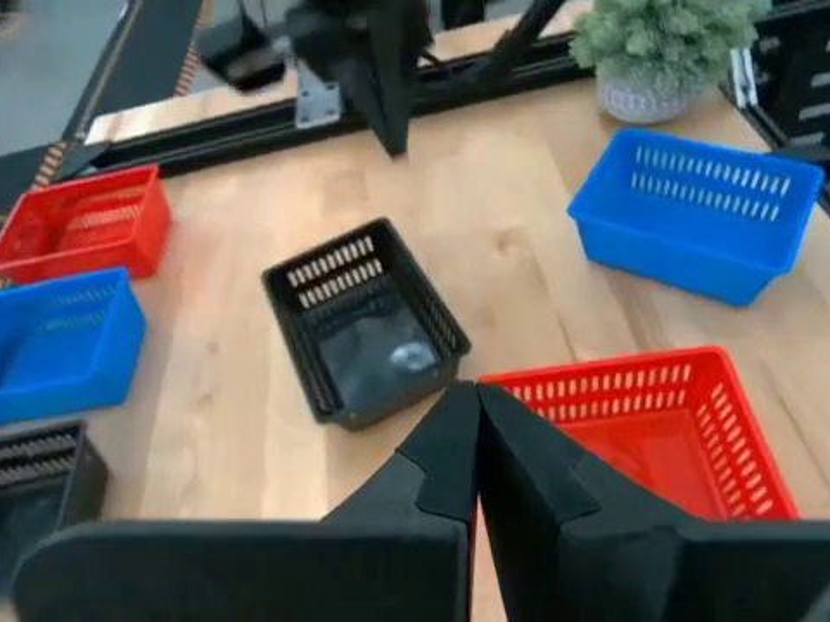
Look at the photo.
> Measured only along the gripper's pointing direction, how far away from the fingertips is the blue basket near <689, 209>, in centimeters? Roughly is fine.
38 centimeters
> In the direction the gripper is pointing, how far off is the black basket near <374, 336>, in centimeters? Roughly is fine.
33 centimeters
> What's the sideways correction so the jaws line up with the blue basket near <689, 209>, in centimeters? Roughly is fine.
21 centimeters right
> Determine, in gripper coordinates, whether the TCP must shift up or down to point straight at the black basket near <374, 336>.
down
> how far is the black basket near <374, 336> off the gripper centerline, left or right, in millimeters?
54 millimeters left
